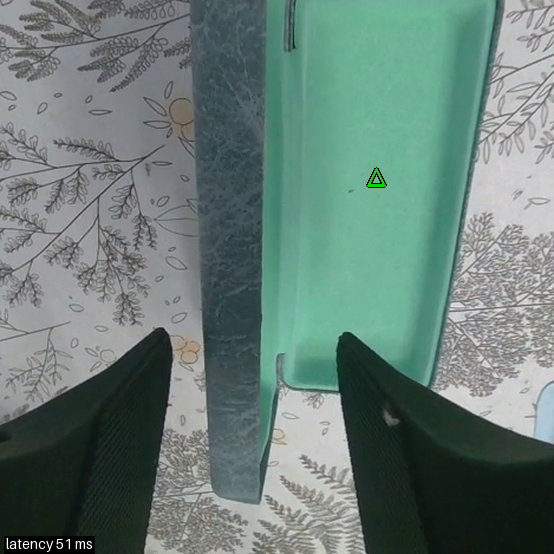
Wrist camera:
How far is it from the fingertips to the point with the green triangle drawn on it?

0.089 m

